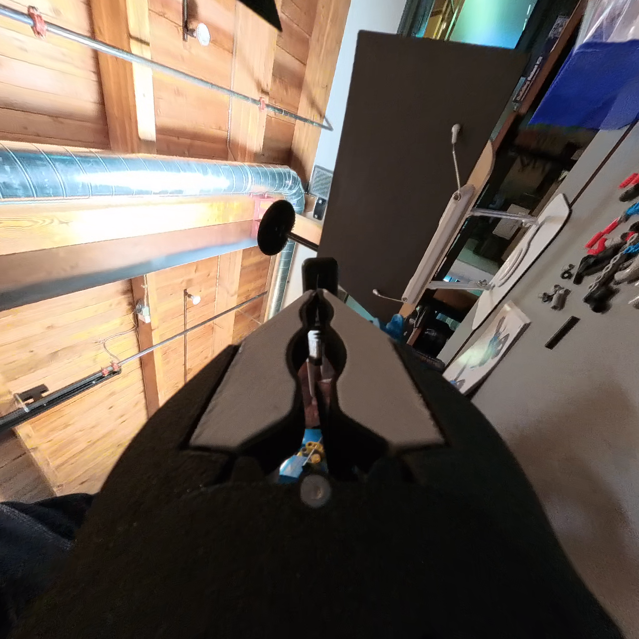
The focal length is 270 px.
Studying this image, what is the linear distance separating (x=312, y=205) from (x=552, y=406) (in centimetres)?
435.3

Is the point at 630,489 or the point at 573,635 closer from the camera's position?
the point at 573,635

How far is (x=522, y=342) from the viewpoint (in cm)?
28.0

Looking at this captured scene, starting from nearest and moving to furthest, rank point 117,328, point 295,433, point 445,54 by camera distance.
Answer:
point 295,433, point 445,54, point 117,328

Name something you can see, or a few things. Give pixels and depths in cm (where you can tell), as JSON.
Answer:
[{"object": "desk lamp", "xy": [446, 235], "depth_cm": 41.6}, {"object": "booklet", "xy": [491, 345]}]

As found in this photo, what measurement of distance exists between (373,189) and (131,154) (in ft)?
6.324

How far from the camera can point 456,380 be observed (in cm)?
38.8

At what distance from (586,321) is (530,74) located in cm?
197.2

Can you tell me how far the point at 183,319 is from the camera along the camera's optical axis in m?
3.793

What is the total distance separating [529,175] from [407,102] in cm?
422.8

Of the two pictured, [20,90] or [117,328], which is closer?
[20,90]

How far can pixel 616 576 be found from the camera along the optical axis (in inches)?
3.90

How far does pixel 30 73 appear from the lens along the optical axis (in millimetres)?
1645

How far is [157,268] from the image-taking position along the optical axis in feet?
7.321

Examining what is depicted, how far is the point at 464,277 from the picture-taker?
11.721ft

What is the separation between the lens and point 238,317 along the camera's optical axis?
4.980 meters

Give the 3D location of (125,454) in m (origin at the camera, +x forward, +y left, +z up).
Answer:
(0.061, 0.044, -0.031)

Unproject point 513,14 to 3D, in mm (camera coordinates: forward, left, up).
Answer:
(2606, -1887, 2968)
